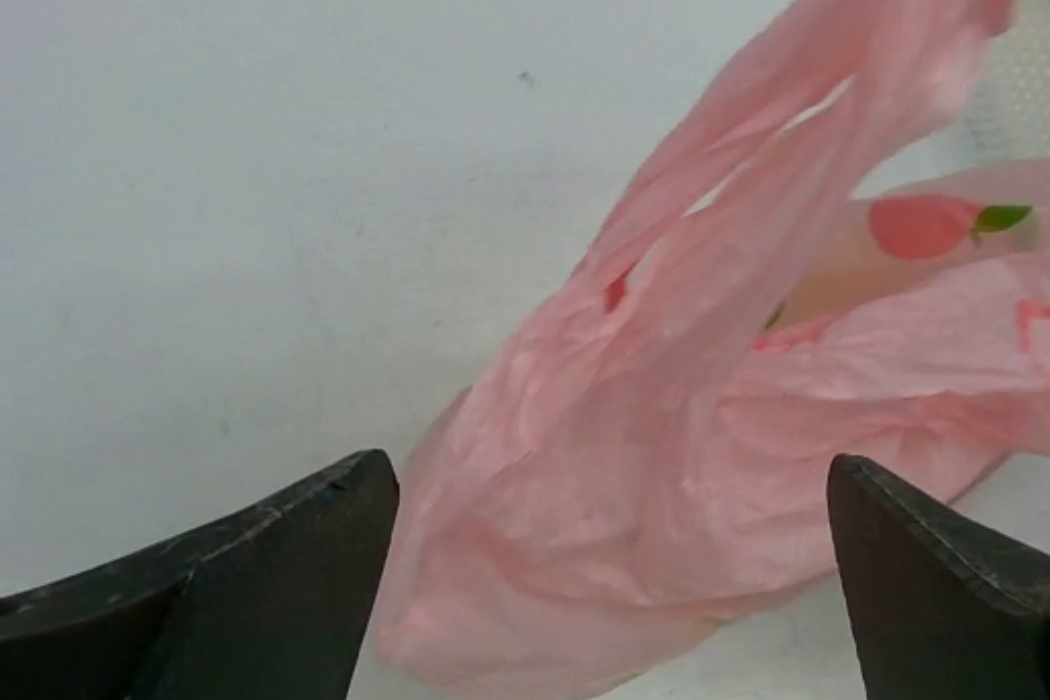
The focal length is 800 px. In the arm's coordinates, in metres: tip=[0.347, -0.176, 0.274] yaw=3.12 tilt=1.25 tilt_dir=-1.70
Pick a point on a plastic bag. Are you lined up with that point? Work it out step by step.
Plastic bag: at (604, 578)
Going straight down, the gripper lands at: (461, 592)
Offset right in the image: about 0.031 m
Offset up in the image: about -0.006 m
Image right, in the arm's axes = (cos(yaw), sin(yaw)) = (cos(3.12), sin(3.12)) = (-1.000, 0.022)
Image up, in the arm's axes = (-sin(yaw), cos(yaw)) = (-0.022, -1.000)
Move = offset right * image right + offset up * image up = 0.031 * (-1.000, 0.022) + (-0.006) * (-0.022, -1.000) = (-0.031, 0.007) m
Goal = tip + move = (0.347, -0.176) + (-0.031, 0.007) = (0.316, -0.169) m
Distance to move = sqrt((-0.031)^2 + 0.007^2) = 0.032 m
Lined up (within 0.02 m)? 0.032 >= 0.02, so no
